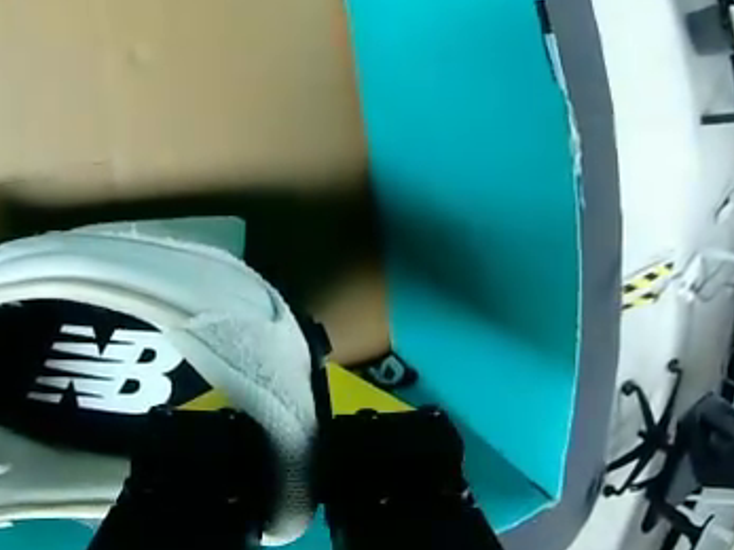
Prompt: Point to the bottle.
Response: I don't see the bottle anywhere in the frame.

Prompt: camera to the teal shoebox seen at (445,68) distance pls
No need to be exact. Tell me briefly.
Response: It's roughly 15cm from the lens.

